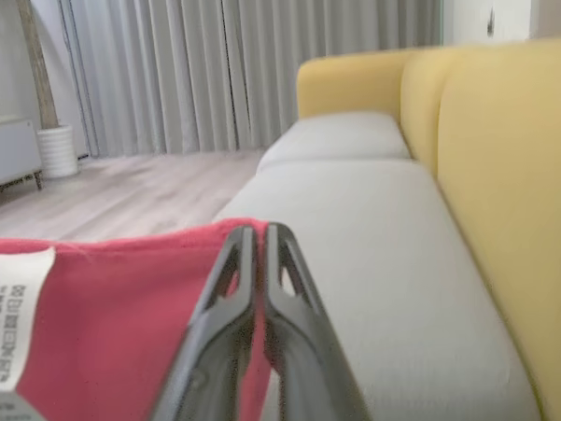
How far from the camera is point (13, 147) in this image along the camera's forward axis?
265.8 centimetres

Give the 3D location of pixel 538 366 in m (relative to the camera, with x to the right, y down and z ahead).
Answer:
(0.295, 0.179, 0.540)

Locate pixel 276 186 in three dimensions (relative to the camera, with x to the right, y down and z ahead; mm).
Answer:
(-10, -63, 1198)

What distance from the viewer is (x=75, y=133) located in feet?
12.28

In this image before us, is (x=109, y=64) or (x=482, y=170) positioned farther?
(x=109, y=64)

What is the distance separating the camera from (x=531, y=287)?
57.2 centimetres

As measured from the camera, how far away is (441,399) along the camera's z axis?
0.49 meters

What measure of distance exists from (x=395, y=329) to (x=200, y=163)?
2.87 metres

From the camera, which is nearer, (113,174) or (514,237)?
(514,237)

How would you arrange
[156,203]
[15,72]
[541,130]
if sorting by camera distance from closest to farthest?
[541,130], [156,203], [15,72]

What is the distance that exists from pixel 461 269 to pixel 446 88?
0.73 metres

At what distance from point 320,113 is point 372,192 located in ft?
5.44

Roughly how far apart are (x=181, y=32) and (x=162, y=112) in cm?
64.4

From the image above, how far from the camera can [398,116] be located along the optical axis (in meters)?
2.51

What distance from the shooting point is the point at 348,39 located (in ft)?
10.83

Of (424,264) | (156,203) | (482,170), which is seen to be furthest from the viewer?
(156,203)

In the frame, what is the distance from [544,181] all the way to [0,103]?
332.1 centimetres

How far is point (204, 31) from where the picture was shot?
345.1cm

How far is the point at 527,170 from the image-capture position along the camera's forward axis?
0.60m

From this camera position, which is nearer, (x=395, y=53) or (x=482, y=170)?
(x=482, y=170)

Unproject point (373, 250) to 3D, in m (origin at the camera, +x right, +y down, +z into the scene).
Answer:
(0.155, 0.067, 0.776)

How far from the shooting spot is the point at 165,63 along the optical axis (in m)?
3.58

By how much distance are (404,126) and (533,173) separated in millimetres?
1616
